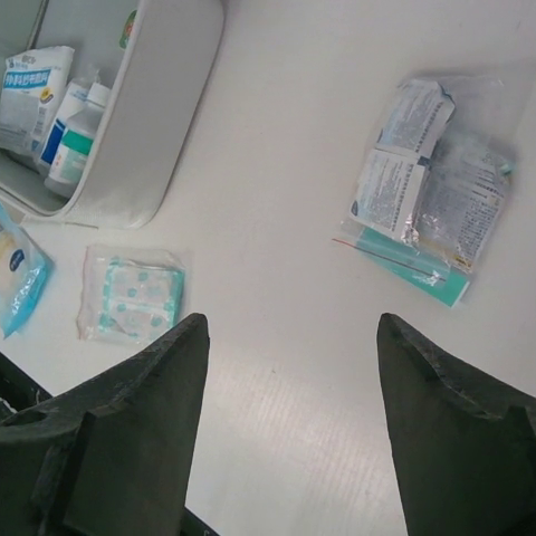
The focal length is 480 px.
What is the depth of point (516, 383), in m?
0.281
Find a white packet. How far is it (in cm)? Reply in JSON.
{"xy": [38, 67], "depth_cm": 47.2}
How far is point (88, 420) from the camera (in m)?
0.071
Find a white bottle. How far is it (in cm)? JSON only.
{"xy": [65, 175], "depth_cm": 40.4}
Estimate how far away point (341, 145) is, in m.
0.343
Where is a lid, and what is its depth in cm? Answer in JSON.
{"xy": [97, 89], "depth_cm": 40.6}
